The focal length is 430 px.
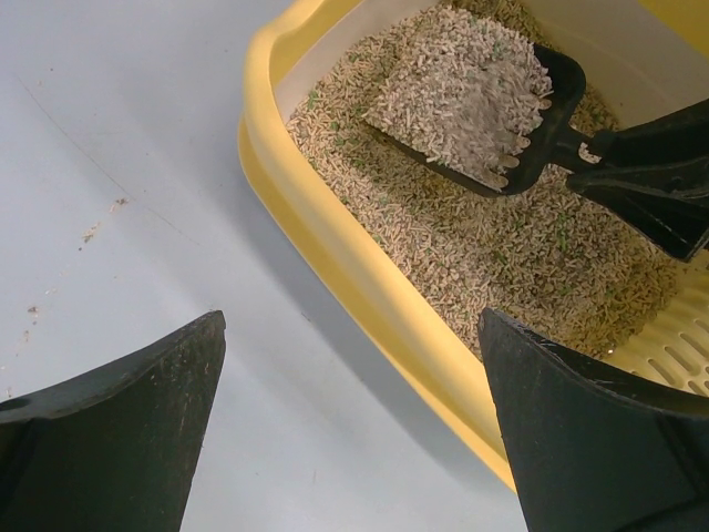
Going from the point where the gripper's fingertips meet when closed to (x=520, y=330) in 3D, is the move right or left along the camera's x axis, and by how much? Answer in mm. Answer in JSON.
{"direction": "right", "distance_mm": 49}

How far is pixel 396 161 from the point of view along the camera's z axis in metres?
0.33

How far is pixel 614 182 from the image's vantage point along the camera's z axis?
0.23m

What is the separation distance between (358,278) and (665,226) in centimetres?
17.1

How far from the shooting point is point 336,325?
0.35 meters

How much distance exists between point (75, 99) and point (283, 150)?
12.13 inches

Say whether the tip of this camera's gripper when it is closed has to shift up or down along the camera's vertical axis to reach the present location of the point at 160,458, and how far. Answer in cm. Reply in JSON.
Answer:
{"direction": "down", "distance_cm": 2.8}

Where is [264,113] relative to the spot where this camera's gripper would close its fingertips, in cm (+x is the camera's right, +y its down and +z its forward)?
(-4.5, -9.7, 7.0)

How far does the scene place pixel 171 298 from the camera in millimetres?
366

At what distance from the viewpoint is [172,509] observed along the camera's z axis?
11.0cm

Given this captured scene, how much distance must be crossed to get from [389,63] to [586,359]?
29.5cm

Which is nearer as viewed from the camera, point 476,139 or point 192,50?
point 476,139

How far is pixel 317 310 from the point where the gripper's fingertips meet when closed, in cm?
20.4

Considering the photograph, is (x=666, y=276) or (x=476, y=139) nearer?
(x=476, y=139)

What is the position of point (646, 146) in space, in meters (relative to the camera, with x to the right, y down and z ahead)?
(0.160, -0.068, 0.237)

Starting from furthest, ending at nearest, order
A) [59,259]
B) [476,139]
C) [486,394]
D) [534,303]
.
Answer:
[59,259]
[534,303]
[476,139]
[486,394]

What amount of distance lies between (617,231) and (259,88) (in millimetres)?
265

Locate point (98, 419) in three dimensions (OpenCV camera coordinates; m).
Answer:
(-0.048, 0.028, 0.079)

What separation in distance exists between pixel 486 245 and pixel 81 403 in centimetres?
28.8

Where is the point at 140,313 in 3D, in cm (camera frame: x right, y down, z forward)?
(-18.5, 3.7, 36.7)

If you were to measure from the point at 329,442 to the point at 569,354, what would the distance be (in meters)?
0.27

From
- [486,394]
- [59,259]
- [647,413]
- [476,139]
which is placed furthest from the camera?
[59,259]

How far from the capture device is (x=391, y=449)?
1.081 feet

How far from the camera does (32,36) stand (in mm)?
419

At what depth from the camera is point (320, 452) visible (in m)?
0.33

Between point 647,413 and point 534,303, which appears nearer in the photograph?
point 647,413

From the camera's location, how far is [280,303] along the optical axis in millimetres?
355
